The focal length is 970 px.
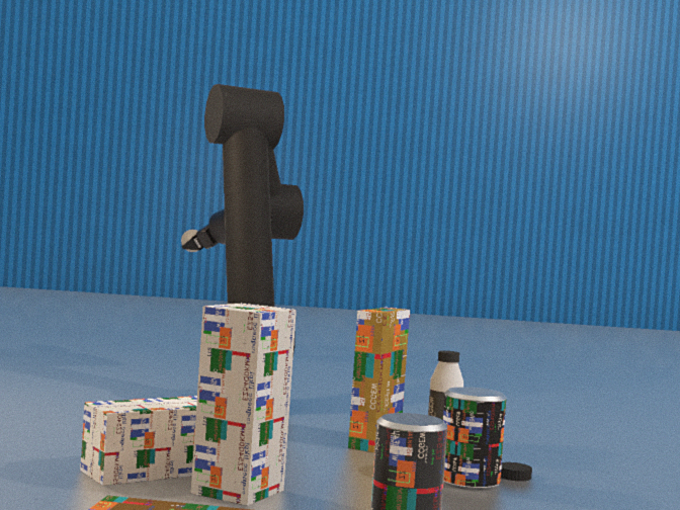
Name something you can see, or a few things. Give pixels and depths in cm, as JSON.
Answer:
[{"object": "can", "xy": [474, 437], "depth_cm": 112.0}, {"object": "box", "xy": [139, 439], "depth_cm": 107.3}]

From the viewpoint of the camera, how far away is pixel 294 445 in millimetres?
1295

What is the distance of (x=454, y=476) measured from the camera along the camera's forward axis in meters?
1.13

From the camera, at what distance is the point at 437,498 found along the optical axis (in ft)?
2.90

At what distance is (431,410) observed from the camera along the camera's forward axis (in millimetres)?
1344

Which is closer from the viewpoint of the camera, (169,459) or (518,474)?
(169,459)

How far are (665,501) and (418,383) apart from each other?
2.624ft

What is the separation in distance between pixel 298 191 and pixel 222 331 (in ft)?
2.21

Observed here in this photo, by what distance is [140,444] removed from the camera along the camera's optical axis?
3.523 ft

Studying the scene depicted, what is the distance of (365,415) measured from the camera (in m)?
1.29

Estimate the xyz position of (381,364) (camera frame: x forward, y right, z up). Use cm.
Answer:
(128.4, 5.6, -14.6)

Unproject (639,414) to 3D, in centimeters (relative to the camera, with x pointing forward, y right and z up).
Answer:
(169.8, 53.1, -28.3)

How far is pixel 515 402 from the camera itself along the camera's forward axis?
174.3cm

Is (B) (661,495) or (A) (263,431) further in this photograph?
(B) (661,495)

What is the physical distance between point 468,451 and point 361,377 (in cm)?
21.6

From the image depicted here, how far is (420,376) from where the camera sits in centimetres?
197.1

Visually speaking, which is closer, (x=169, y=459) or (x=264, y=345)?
(x=264, y=345)

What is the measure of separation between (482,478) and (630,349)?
1756 millimetres
